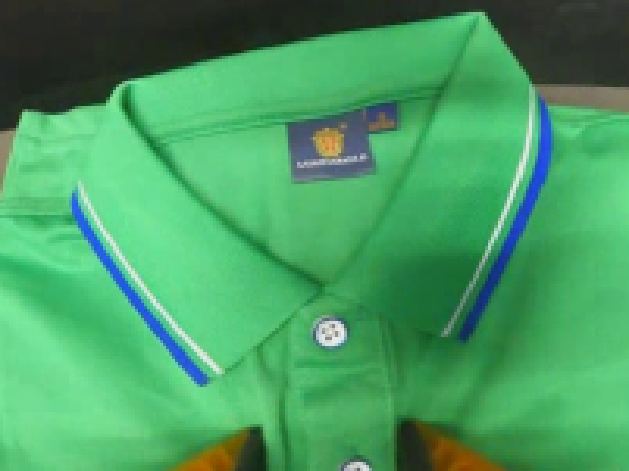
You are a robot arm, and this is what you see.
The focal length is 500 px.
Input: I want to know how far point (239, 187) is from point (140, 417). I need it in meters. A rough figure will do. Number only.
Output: 0.09
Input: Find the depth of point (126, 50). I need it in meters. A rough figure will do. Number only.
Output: 0.59
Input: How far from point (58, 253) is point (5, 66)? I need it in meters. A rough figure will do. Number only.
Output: 0.59
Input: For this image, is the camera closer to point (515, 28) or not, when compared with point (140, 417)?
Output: no
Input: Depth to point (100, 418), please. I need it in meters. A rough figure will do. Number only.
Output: 0.14
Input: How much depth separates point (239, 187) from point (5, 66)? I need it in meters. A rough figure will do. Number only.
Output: 0.39
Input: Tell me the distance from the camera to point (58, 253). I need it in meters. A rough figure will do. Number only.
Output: 0.17
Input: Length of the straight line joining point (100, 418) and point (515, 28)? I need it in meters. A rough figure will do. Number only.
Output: 0.70
